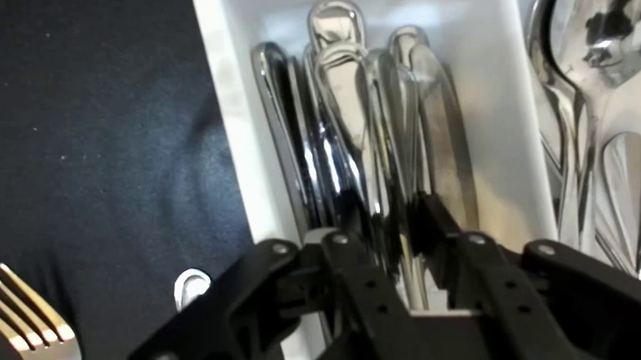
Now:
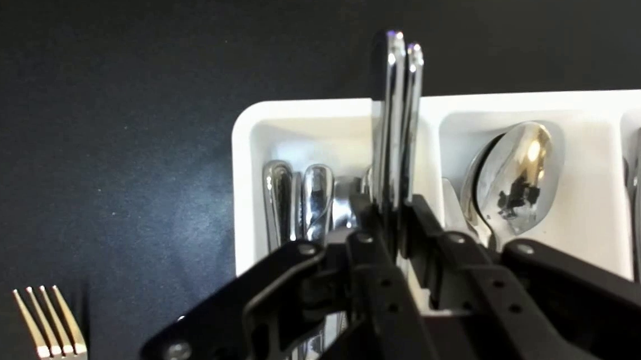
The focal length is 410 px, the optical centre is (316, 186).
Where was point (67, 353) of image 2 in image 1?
[50, 342]
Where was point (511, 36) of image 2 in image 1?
out of view
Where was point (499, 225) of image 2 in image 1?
[587, 77]
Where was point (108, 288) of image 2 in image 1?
[82, 254]
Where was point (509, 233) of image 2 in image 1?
[603, 87]
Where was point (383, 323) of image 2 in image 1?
on the gripper
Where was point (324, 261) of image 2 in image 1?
on the gripper
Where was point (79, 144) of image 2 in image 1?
out of view
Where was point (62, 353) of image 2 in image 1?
[44, 343]
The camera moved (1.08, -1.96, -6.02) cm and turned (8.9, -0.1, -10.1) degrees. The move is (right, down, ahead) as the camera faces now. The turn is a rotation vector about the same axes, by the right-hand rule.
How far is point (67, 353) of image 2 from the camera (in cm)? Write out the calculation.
In image 1: (50, 342)
Lens distortion: small
With the camera's turn undone = (50, 342) rotated by (-8.9, 0.1, 10.1) degrees = (3, 365)
Disparity in x = 3 - 67 = -64 px
Pixels from centre = 3 - 316 = -313 px
Depth = (focal length × move right - pixels from centre × move ahead) / disparity = (410 × 1.08 - (-313) × (-6.02)) / (-64) = (442.8 - 1884.26) / (-64) = -1441.46 / (-64) = 22.5 cm
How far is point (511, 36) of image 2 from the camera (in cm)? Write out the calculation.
In image 1: out of view, so can't triangulate
Estimated depth ≈ 25.7 cm
